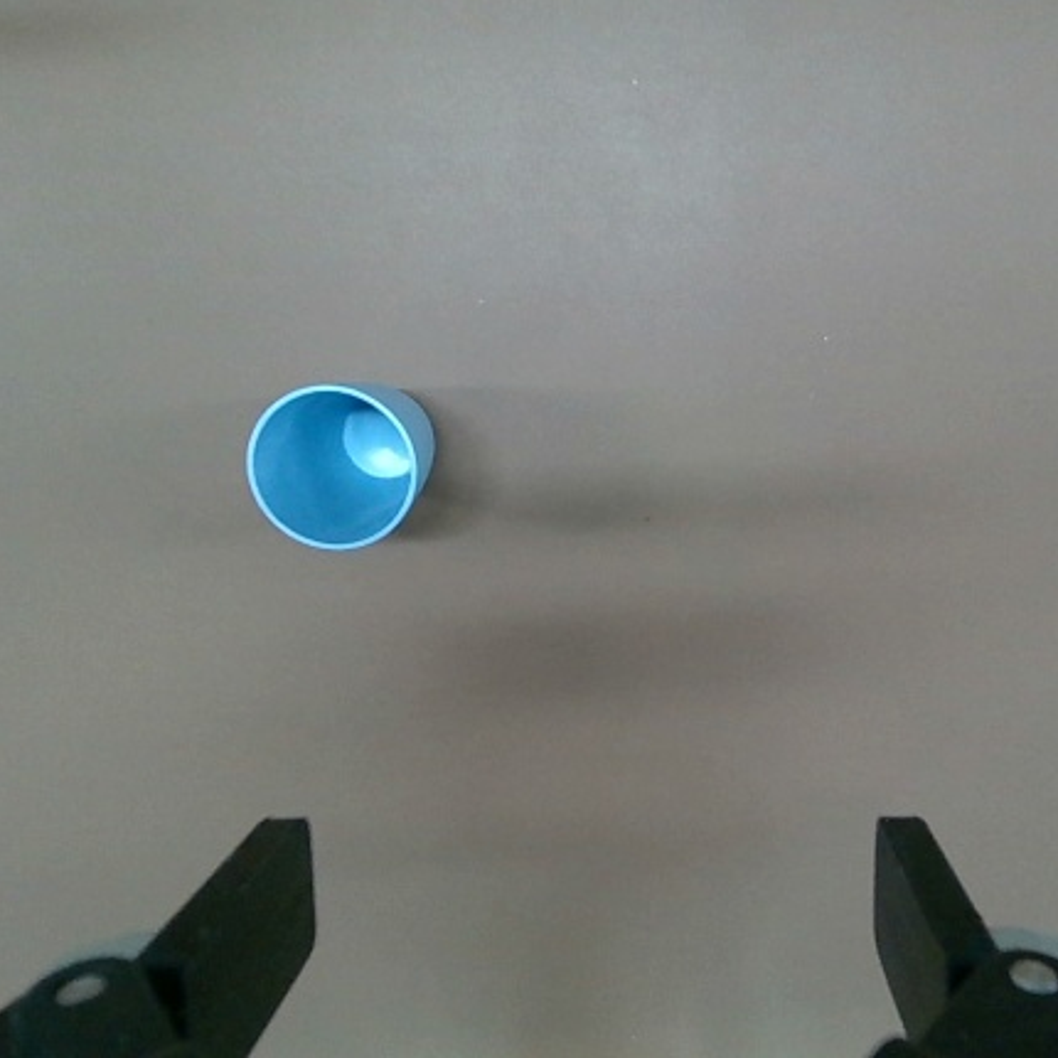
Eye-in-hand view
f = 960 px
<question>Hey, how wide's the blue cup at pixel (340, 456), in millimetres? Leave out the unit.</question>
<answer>86</answer>
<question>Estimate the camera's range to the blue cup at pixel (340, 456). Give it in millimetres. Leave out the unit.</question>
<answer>537</answer>
